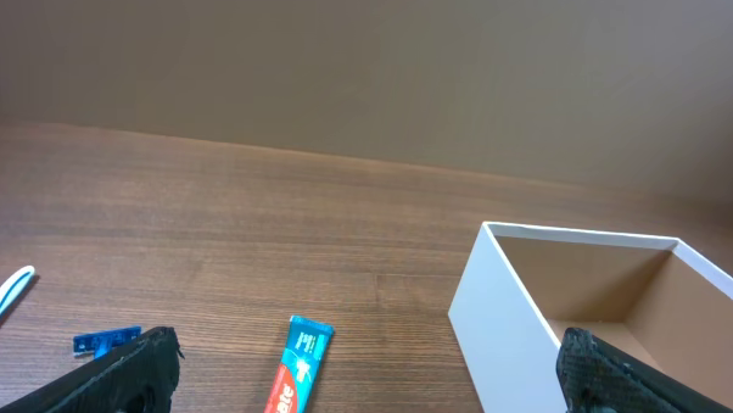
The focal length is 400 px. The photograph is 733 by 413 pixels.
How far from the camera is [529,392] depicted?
0.728 ft

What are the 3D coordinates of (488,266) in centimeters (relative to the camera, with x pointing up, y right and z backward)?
(-4.4, 8.9, -28.7)

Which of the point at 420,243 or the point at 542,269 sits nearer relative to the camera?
the point at 542,269

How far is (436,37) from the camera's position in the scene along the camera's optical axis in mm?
536

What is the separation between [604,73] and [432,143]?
0.272 meters

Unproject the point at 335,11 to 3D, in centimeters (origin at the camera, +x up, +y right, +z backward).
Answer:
(25.2, -4.0, -51.0)

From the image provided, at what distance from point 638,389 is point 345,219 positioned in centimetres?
40.6

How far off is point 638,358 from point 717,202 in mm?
579

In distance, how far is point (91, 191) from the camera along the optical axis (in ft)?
1.422

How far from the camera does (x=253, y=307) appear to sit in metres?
0.328

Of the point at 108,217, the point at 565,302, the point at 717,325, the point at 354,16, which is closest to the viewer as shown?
the point at 717,325

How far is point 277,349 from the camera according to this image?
29.7 centimetres

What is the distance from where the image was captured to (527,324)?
230 mm

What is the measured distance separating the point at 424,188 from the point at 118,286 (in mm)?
392

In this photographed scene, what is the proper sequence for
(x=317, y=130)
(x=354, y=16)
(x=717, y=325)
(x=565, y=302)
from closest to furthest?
(x=717, y=325), (x=565, y=302), (x=354, y=16), (x=317, y=130)

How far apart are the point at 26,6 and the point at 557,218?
74.0 cm

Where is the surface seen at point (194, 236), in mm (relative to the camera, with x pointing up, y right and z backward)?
(-30, -172, -395)

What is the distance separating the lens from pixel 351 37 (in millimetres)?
529

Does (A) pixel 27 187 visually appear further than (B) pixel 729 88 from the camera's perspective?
No

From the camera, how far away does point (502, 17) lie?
1.731ft

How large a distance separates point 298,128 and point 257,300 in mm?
323

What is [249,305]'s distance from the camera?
330mm

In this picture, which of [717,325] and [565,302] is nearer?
[717,325]
